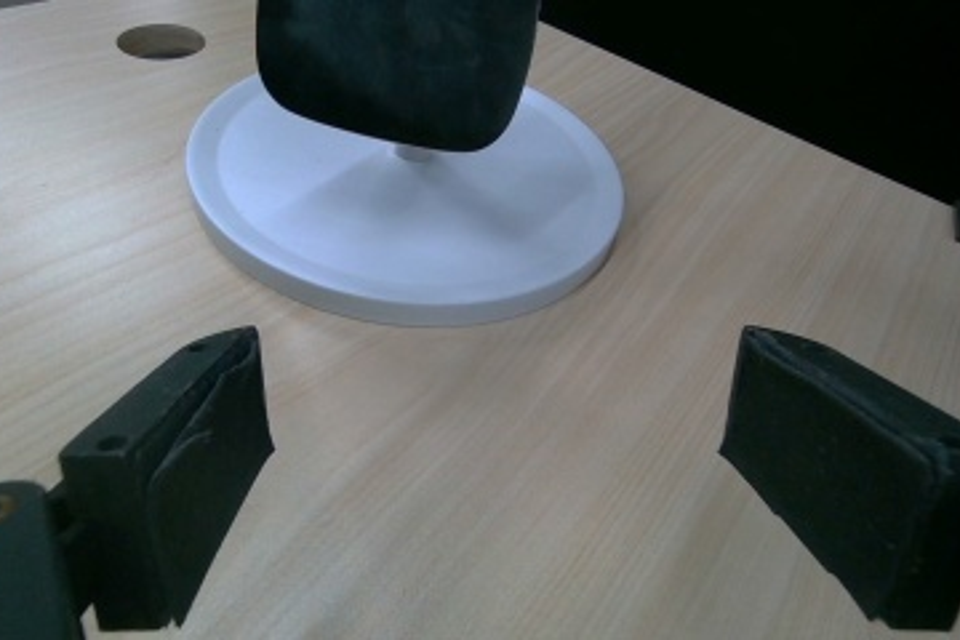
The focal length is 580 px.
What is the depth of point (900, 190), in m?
0.344
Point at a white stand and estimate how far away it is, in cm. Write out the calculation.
Location: (404, 233)
Opposite edges: (196, 193), (619, 214)
Size in pixels = sqrt((619 - 196)**2 + (214 - 193)**2) = 424 px
Physical size ~ 18.8 cm
Depth = focal length * physical size / size in pixels = 580 * 18.8 / 424 = 25.7 cm
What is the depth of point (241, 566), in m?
0.157
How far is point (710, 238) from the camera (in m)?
0.286
